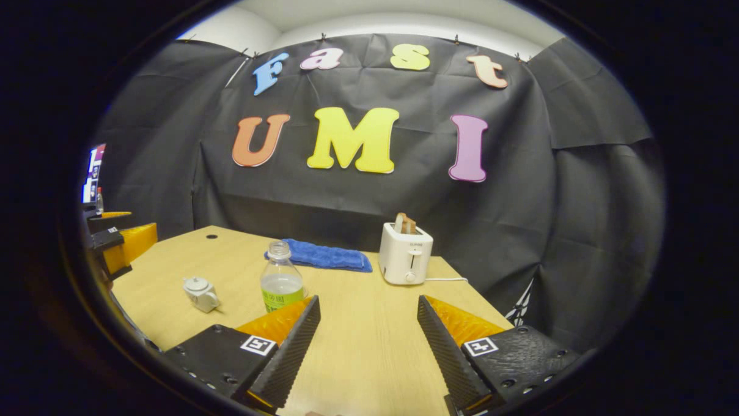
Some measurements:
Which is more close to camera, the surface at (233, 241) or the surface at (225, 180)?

The surface at (233, 241)

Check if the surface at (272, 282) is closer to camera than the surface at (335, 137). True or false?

True

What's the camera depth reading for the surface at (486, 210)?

64.6 centimeters

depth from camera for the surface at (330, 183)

76.3 centimeters

